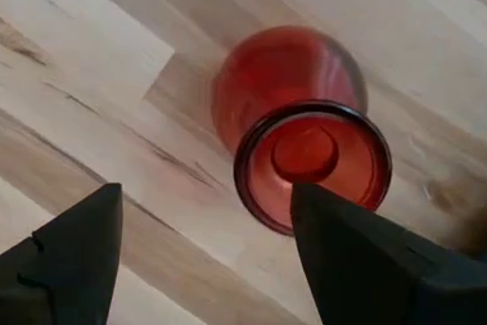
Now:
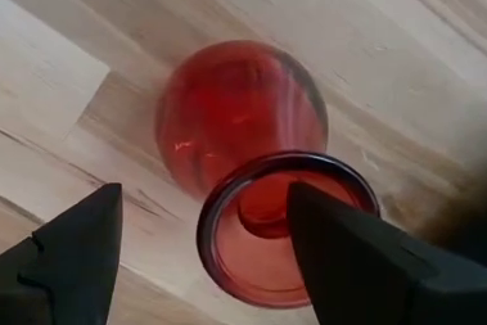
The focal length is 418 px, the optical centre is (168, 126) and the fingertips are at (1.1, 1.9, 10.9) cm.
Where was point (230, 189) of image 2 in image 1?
[258, 136]
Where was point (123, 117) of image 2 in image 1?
[184, 94]
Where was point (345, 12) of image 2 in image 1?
[392, 2]
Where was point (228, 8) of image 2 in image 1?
out of view
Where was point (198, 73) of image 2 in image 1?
[250, 53]
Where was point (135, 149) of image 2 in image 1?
[193, 123]
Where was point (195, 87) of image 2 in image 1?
[246, 65]
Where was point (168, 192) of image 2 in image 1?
[219, 163]
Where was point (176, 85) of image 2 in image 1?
[231, 64]
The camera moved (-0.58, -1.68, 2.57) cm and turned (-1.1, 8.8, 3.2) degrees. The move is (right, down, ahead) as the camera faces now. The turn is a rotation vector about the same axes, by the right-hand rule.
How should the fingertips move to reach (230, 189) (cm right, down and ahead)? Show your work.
In image 1: (258, 136)
Lens distortion: small
With the camera's turn undone = (258, 136) rotated by (1.1, -8.8, -3.2) degrees = (193, 125)
Shift in y = 125 − 189 = -64 px
Pixels from centre = 125 − 126 = -1 px
Depth = (focal length × move down − pixels from centre × move ahead) / shift = (418 × (-1.68) − (-1) × 2.57) / (-64) = (-702.24 − (-2.57)) / (-64) = -699.67 / (-64) = 10.9 cm
Right of the camera = (x − centre x) × depth / focal length = (230 − 168) × 10.9 / 418 = 1.6 cm
Down from the camera = (y − centre y) × depth / focal length = (189 − 126) × 10.9 / 418 = 1.6 cm
Offset = (right, down, depth) − fingertips = (1.6, 1.6, 10.9) − (1.1, 1.9, 10.9) = (0.5, -0.3, 0.0) cm
Would the fingertips close on that exact spot? yes
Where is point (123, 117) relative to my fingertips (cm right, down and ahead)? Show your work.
In image 1: (184, 94)
Lens distortion: small
With the camera's turn undone = (184, 94) rotated by (1.1, -8.8, -3.2) degrees = (118, 87)
Shift in y = 87 − 117 = -30 px
Pixels from centre = 87 − 126 = -39 px
Depth = (focal length × move down − pixels from centre × move ahead) / shift = (418 × (-1.68) − (-39) × 2.57) / (-30) = (-702.24 − (-100.23)) / (-30) = -602.01 / (-30) = 20.1 cm
Right of the camera = (x − centre x) × depth / focal length = (123 − 168) × 20.1 / 418 = -2.2 cm
Down from the camera = (y − centre y) × depth / focal length = (117 − 126) × 20.1 / 418 = -0.4 cm
Offset = (right, down, depth) − fingertips = (-2.2, -0.4, 20.1) − (1.1, 1.9, 10.9) = (-3.3, -2.3, 9.2) cm
Would the fingertips close on that exact spot? no
